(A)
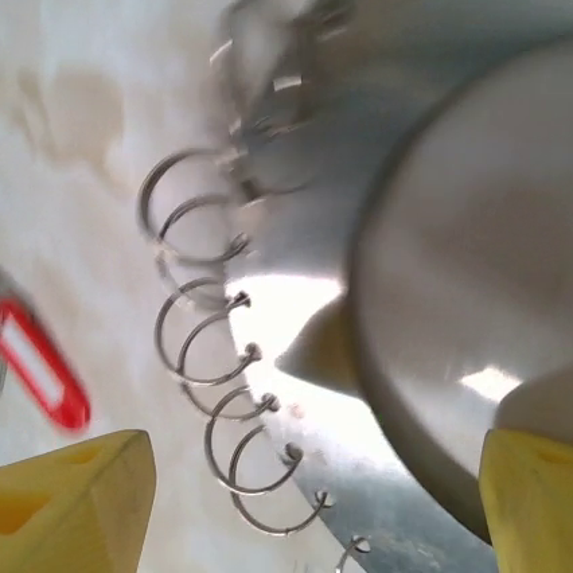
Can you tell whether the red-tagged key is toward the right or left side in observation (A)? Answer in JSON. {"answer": "left"}
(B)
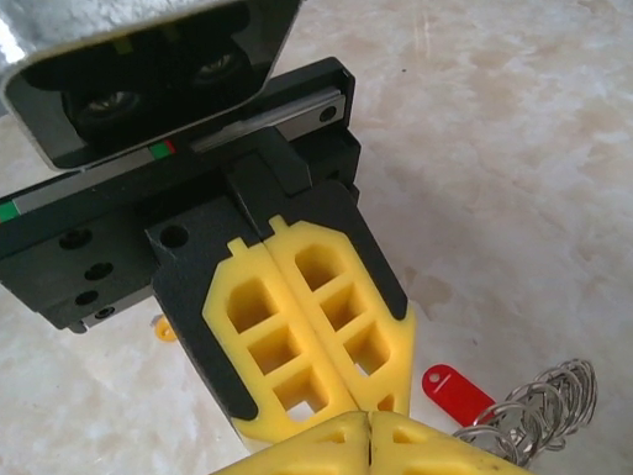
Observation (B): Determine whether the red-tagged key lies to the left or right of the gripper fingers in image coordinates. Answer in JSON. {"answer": "right"}
